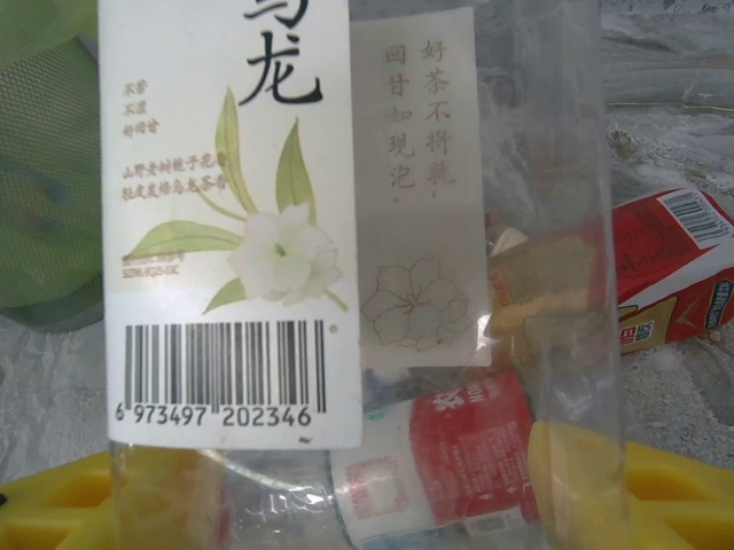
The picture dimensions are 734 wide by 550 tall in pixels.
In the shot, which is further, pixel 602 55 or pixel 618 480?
pixel 602 55

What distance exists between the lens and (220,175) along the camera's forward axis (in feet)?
0.178

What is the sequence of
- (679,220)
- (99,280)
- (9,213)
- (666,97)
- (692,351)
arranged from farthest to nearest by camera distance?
(99,280) → (666,97) → (9,213) → (692,351) → (679,220)

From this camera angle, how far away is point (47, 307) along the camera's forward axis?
376 millimetres

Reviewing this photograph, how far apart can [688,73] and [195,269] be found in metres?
0.428

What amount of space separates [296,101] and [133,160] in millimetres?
22

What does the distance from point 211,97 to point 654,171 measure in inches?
13.12

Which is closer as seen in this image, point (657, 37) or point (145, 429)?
point (145, 429)

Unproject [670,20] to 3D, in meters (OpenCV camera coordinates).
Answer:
(0.266, -0.225, 0.390)

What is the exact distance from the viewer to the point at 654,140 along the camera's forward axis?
12.55 inches

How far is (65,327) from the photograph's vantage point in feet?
1.324

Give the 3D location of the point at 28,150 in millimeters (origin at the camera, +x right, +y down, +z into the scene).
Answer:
(-218, -80, 284)

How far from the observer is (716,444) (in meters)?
0.205

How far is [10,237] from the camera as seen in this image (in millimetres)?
309

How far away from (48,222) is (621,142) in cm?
42.2

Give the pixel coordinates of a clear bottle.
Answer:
(460, 229)

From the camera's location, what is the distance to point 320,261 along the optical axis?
0.051 meters

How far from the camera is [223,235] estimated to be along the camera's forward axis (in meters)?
0.054
